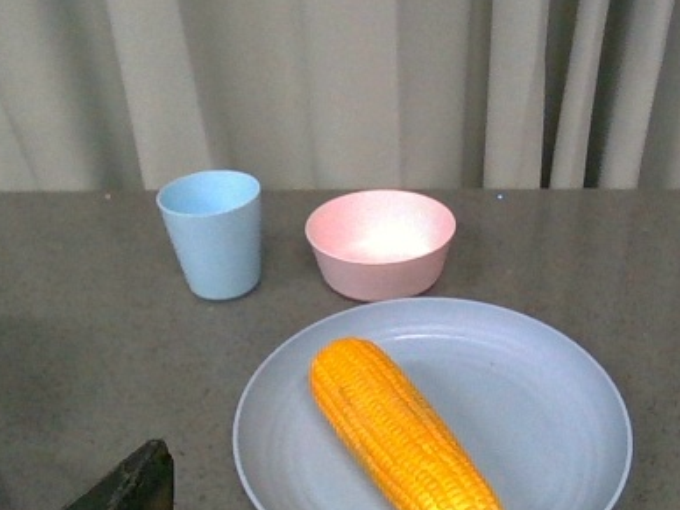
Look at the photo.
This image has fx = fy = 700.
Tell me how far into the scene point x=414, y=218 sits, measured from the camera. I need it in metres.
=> The estimated depth of point x=414, y=218 from the camera is 0.592 m.
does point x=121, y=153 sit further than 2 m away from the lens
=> no
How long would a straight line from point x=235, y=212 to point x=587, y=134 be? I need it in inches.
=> The real-world distance between point x=235, y=212 and point x=587, y=134 is approximately 14.4 in.
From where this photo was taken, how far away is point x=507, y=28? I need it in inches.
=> The distance from the camera to point x=507, y=28 is 24.4 in.
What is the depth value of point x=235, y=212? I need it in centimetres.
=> The distance between the lens and point x=235, y=212 is 51.4 cm.
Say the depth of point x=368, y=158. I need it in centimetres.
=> The range from the camera to point x=368, y=158 is 70.3 cm.
